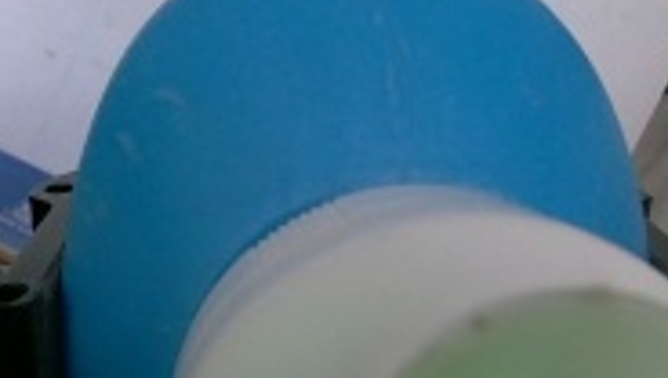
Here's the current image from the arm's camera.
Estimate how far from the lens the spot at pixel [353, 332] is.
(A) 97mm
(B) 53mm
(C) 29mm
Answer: B
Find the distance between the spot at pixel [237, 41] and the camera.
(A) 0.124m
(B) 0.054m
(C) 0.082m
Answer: C
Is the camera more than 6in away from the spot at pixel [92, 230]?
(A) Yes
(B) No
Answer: B
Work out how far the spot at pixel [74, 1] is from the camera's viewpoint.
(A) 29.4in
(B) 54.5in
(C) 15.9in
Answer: C
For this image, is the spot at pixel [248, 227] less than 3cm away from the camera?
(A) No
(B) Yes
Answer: A
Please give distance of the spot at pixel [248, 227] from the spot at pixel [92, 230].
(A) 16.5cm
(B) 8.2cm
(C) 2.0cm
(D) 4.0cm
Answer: C
